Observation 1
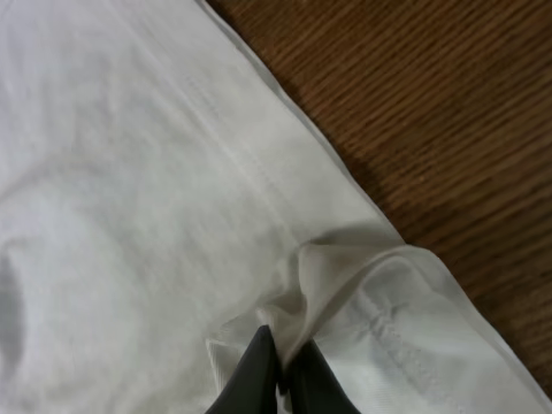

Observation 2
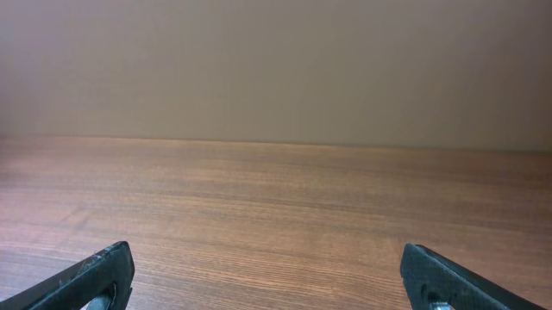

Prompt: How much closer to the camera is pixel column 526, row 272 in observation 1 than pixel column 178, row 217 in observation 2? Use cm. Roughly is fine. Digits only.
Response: 32

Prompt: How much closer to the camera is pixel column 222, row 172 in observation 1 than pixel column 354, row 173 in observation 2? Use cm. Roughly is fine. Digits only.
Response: 38

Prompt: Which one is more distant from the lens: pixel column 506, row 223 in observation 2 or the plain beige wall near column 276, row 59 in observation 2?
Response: plain beige wall near column 276, row 59 in observation 2

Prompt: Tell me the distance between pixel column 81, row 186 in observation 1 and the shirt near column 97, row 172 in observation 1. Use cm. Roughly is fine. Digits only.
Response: 1

